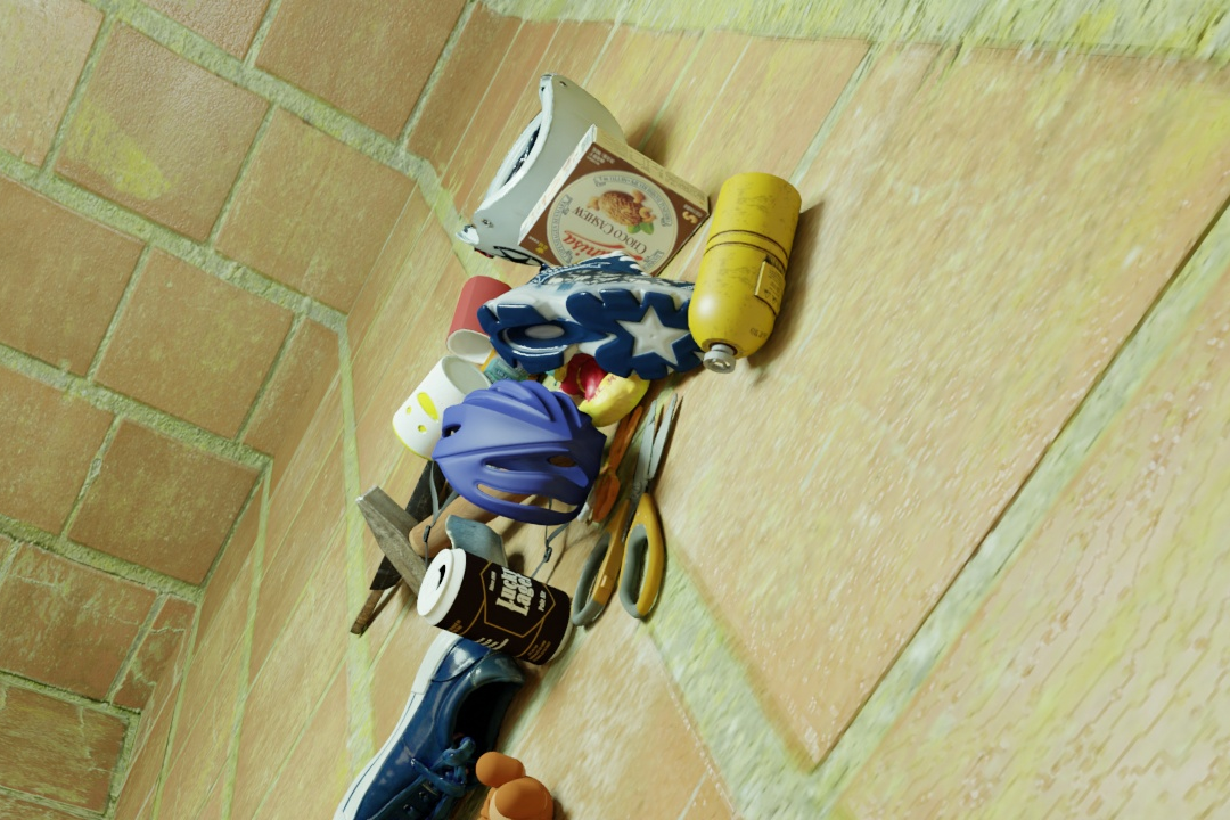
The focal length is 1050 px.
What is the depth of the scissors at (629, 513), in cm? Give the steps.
Opposite edges: (673, 391), (588, 627)
Physical size parallel to the image plane ≈ 22.0 cm
Size in pixels = √((673 - 588)² + (627 - 391)²) = 251 px
Depth = focal length × physical size / size in pixels = 1050 × 22.0 / 251 = 92.0 cm
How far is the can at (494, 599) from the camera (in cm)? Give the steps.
Opposite edges: (423, 577), (567, 636)
Physical size parallel to the image plane ≈ 14.0 cm
Size in pixels = √((567 - 423)² + (636 - 577)²) = 156 px
Depth = focal length × physical size / size in pixels = 1050 × 14.0 / 156 = 94.2 cm
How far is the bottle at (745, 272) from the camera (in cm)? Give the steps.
Opposite edges: (768, 174), (718, 373)
Physical size parallel to the image plane ≈ 16.8 cm
Size in pixels = √((768 - 718)² + (373 - 174)²) = 205 px
Depth = focal length × physical size / size in pixels = 1050 × 16.8 / 205 = 86.0 cm
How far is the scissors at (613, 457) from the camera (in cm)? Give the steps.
Opposite edges: (639, 405), (593, 522)
Physical size parallel to the image plane ≈ 12.1 cm
Size in pixels = √((639 - 593)² + (522 - 405)²) = 126 px
Depth = focal length × physical size / size in pixels = 1050 × 12.1 / 126 = 100.8 cm
